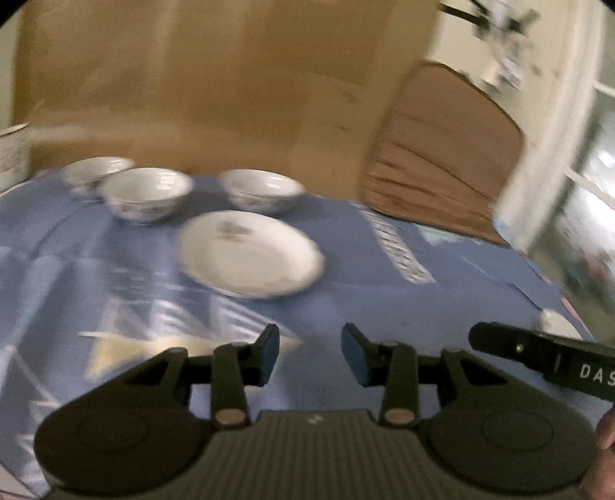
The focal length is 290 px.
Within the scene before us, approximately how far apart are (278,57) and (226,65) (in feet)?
0.26

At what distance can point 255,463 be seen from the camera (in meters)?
0.04

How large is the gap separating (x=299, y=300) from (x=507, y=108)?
2.015ft

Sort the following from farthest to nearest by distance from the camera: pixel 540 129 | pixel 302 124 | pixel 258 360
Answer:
pixel 540 129 > pixel 302 124 > pixel 258 360

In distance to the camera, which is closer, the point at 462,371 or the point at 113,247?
the point at 462,371

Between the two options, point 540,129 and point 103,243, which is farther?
point 540,129

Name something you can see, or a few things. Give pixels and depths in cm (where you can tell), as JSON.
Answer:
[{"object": "blue tablecloth", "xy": [384, 300], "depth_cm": 24.1}, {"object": "brown cardboard sheet", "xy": [231, 96], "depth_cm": 36.7}, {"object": "brown cushioned chair", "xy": [442, 162], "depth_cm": 48.9}, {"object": "white plate", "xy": [252, 258], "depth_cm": 23.7}, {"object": "white mug", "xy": [14, 154]}]

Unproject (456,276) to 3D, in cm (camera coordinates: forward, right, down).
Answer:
(31.8, 17.0, 1.7)

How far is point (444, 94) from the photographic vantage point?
40.7cm

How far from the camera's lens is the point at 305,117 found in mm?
413

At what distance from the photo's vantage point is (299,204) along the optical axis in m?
0.36

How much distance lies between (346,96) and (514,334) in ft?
1.35

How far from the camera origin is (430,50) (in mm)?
365

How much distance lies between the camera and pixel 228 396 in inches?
2.57

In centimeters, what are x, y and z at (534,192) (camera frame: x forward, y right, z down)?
(56.3, 56.3, -18.0)

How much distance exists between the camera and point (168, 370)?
0.07 meters

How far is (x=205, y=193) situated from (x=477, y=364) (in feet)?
1.06

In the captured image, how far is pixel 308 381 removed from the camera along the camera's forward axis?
0.512ft
